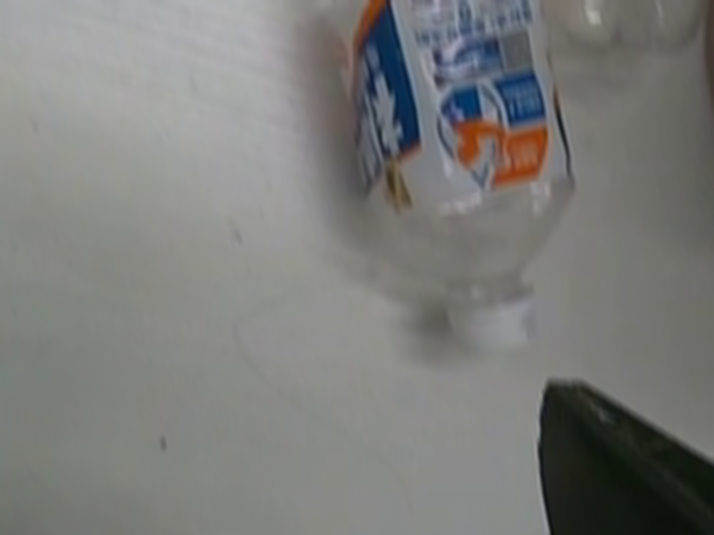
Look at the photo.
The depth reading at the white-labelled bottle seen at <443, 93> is 328 mm.
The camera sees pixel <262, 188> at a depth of 381 mm.
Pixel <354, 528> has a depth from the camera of 412 mm.
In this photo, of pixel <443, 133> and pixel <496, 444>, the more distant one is pixel <496, 444>.
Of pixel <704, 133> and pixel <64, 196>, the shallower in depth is pixel <64, 196>.
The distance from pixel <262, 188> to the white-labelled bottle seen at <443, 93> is 86 mm.
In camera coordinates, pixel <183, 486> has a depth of 390 mm.
